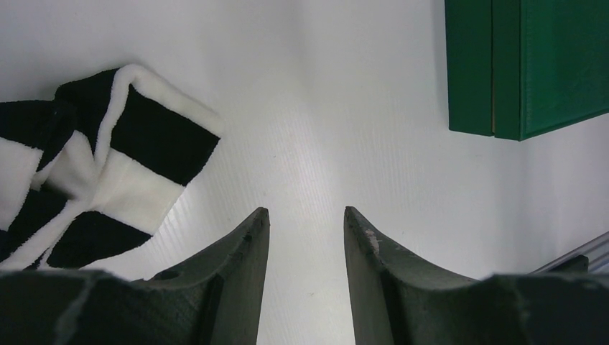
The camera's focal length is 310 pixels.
Compared with the jaws, the larger green box at (x=527, y=46) is off to the right.
Distance from the fingertips to the cloth at (x=106, y=147): 7 inches.
The estimated depth of the larger green box at (x=527, y=46) from the camera is 11 inches.
